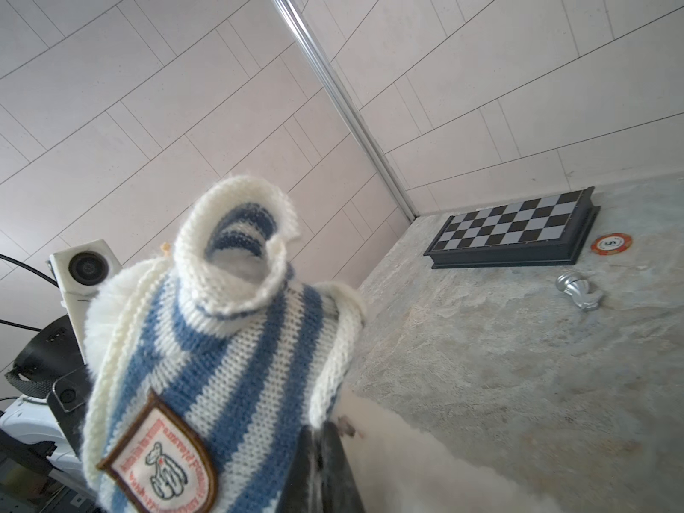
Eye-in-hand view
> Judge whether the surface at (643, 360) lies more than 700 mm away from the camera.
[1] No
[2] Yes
[1] No
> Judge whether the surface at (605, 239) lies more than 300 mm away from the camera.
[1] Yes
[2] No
[1] Yes
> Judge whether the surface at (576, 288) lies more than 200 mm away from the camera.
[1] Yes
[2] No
[1] Yes
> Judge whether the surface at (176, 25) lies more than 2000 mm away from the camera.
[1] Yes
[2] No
[2] No
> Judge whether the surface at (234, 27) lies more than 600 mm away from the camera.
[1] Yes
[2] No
[1] Yes
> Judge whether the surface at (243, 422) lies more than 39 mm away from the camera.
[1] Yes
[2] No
[1] Yes
